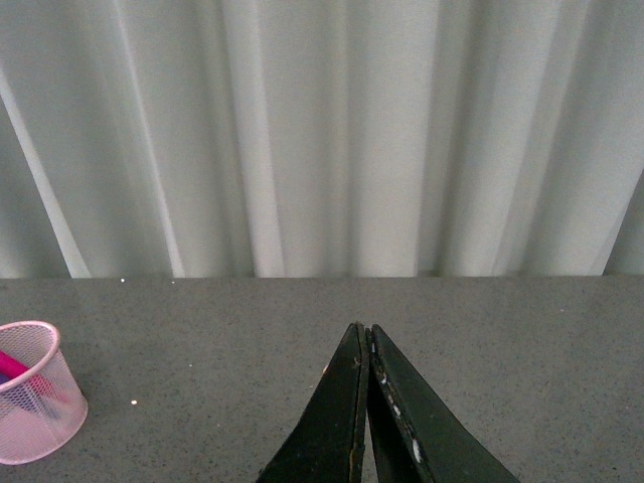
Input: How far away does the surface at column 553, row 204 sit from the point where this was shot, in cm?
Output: Around 60.6 cm
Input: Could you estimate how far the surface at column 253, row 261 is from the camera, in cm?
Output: Around 64.3 cm
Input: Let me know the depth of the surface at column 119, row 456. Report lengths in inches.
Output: Around 14.4 in
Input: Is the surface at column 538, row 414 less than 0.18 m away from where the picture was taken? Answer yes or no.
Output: No
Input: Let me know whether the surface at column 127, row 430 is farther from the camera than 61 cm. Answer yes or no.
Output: No
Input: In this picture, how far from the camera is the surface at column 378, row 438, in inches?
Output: Around 3.2 in
